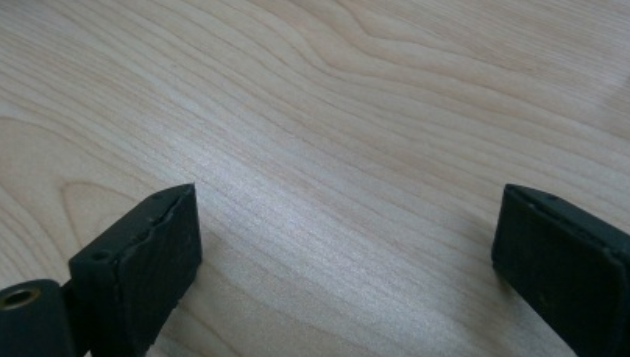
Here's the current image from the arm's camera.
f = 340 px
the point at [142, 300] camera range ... 6.2 centimetres
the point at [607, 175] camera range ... 11.0 centimetres
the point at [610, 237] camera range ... 6.0 centimetres
